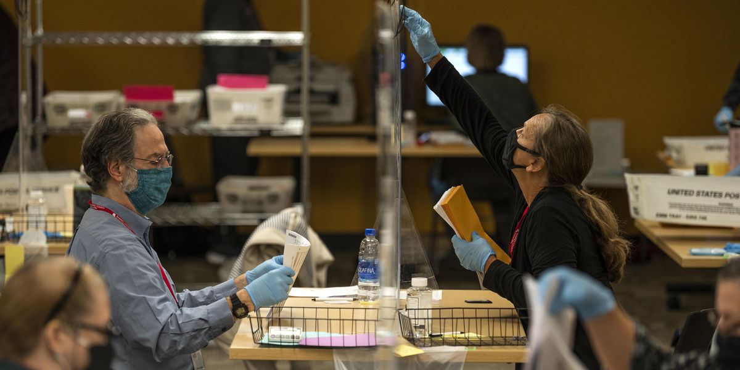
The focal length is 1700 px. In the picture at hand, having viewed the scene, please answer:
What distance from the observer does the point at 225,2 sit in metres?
11.1

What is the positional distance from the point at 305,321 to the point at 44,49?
311 inches

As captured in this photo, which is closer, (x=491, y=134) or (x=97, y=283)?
(x=97, y=283)

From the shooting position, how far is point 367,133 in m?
12.0

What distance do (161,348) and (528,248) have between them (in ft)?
3.42

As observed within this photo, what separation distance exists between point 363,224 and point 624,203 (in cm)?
198

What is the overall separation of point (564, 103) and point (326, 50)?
6.04 feet

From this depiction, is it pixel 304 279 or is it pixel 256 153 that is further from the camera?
pixel 256 153

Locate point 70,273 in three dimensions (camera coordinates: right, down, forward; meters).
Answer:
(-0.52, 0.15, 2.95)

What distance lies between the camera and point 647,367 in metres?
3.05

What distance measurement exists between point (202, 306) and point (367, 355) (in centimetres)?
52

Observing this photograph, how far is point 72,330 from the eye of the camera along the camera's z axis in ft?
9.55

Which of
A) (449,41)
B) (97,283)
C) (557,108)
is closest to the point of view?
(97,283)

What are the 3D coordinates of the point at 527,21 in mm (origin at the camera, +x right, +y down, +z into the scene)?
(1172, -1214, 12633)

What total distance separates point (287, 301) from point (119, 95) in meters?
4.89

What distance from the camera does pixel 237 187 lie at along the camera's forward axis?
10.6 metres

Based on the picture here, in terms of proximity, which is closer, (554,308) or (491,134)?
(554,308)

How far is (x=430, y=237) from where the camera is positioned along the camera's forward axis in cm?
1277

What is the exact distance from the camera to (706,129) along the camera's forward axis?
1277 cm

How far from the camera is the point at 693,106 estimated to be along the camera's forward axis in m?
12.8

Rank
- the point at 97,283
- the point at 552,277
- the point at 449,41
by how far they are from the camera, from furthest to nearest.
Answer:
1. the point at 449,41
2. the point at 97,283
3. the point at 552,277

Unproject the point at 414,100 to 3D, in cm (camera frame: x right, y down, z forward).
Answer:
(33, -62, 1256)

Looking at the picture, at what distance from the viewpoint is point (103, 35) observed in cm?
944
